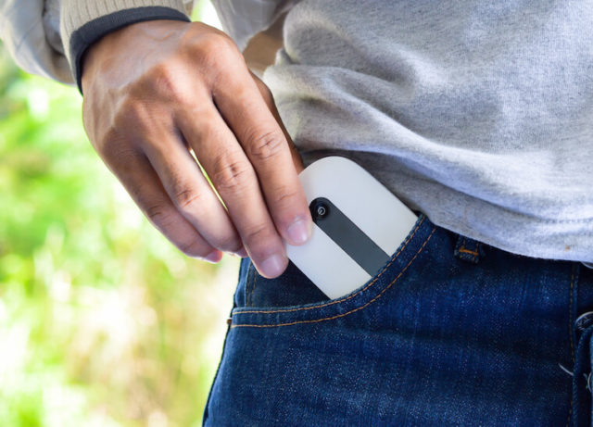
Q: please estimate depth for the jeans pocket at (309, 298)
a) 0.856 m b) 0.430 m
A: b
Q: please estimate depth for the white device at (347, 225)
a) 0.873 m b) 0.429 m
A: b
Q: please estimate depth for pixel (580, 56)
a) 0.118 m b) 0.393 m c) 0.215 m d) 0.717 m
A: b
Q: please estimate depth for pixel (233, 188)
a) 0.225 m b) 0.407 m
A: b
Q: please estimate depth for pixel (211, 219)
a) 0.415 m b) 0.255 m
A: a
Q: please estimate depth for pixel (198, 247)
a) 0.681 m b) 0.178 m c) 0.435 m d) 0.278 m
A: c
